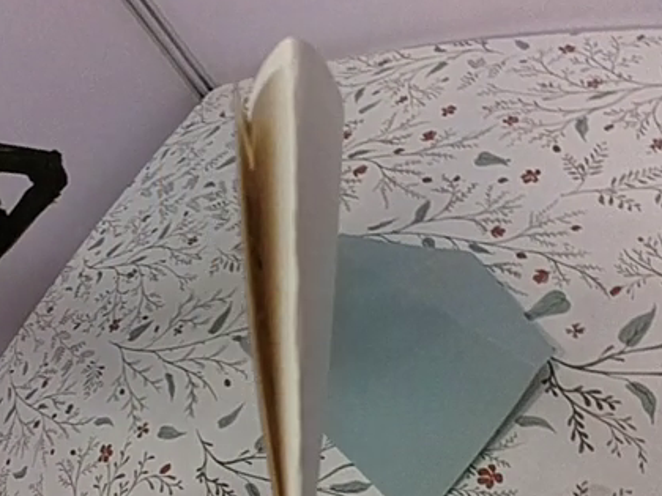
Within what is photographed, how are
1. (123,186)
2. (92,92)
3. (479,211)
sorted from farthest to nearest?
(123,186) → (92,92) → (479,211)

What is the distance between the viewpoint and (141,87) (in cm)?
85.3

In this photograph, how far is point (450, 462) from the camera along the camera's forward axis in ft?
0.924

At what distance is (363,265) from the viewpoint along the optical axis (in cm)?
42.5

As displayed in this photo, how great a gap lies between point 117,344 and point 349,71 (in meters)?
0.441

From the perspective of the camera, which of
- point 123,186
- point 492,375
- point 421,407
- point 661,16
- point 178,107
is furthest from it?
point 178,107

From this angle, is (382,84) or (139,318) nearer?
(139,318)

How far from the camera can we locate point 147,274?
58.1 cm

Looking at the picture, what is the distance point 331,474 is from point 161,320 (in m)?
0.266

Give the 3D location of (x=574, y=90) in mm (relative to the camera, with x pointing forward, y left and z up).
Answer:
(446, -223, 146)

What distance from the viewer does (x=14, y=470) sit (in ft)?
1.512

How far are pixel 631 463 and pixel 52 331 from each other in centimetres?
63.3

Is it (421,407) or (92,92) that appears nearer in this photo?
(421,407)

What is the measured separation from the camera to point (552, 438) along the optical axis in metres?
0.264

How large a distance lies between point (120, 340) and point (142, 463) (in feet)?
0.544

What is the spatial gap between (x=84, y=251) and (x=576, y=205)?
0.640 meters

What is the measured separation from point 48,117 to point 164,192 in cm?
24.5

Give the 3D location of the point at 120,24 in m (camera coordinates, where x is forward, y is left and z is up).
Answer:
(0.812, 0.348, 0.386)

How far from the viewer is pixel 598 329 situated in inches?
11.53

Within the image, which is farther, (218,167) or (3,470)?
(218,167)

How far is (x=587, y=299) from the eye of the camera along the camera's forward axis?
0.310 metres

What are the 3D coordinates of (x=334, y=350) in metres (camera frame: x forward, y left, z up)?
(0.379, -0.003, -0.073)

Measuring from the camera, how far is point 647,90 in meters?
0.401
